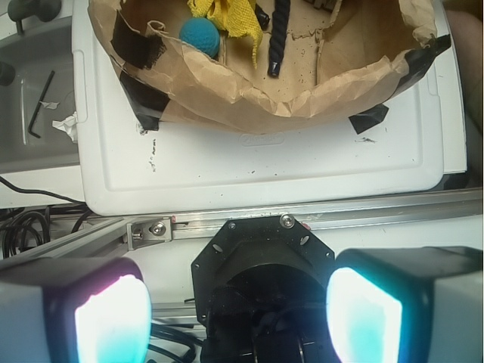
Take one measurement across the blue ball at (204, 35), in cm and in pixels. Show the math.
Physical span ≈ 3.8 cm
Endpoints: (184, 24), (219, 44)
Apparent span = sqrt((219 - 184)^2 + (44 - 24)^2) = 40 px
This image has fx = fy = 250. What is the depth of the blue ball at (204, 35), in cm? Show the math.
Distance from the camera = focal length * physical span / apparent span = 250 * 3.8 / 40 = 23.8 cm
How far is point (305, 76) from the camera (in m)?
0.28
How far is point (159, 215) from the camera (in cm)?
27.4
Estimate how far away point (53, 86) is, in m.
0.30
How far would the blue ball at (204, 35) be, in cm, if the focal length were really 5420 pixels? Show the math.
Distance from the camera = focal length * physical span / apparent span = 5420 * 3.8 / 40 = 514.9 cm
